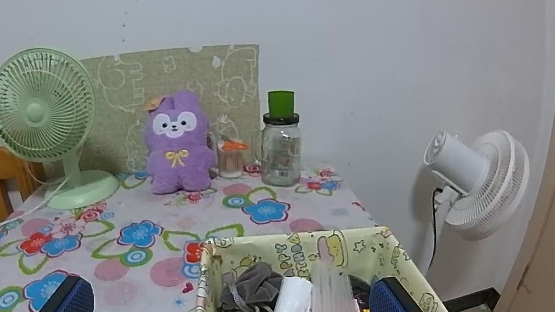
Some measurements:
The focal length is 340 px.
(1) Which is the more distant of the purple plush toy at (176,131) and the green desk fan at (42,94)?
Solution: purple plush toy
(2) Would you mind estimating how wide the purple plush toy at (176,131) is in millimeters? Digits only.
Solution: 124
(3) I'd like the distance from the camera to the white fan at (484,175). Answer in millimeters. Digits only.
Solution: 634
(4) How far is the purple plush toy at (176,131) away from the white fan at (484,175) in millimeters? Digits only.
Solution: 715
